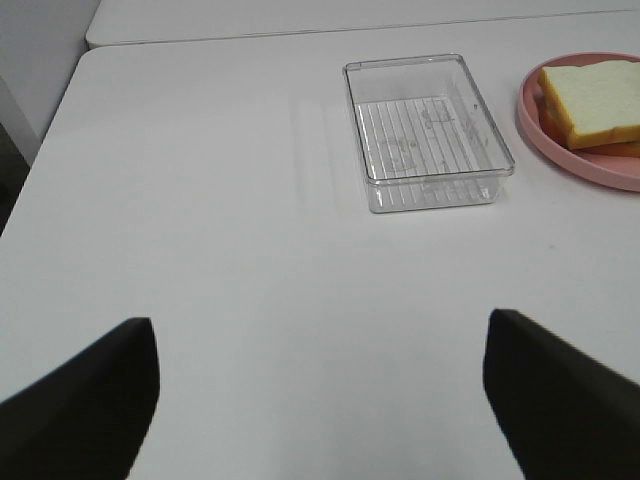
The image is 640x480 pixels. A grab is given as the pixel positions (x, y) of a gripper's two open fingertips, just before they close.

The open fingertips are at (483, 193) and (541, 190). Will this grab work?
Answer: No

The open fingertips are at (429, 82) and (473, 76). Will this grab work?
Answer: No

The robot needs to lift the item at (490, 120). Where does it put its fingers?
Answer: [[448, 122], [496, 116]]

